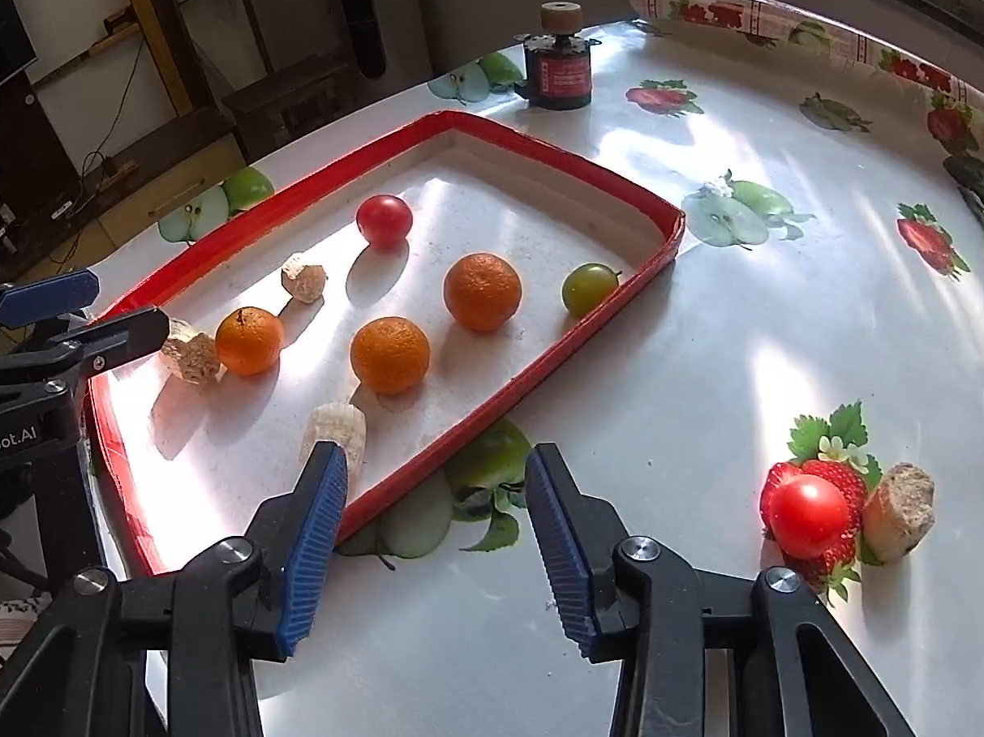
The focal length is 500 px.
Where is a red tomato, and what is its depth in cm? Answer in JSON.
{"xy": [385, 220], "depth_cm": 28.0}
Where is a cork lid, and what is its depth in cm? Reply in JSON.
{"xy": [561, 17], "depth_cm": 33.4}
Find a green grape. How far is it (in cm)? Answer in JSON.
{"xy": [590, 288], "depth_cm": 22.5}
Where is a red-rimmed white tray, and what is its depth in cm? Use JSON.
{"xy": [501, 401], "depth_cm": 19.0}
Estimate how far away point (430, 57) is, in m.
2.09
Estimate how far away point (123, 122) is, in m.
1.66
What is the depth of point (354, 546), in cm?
18.5
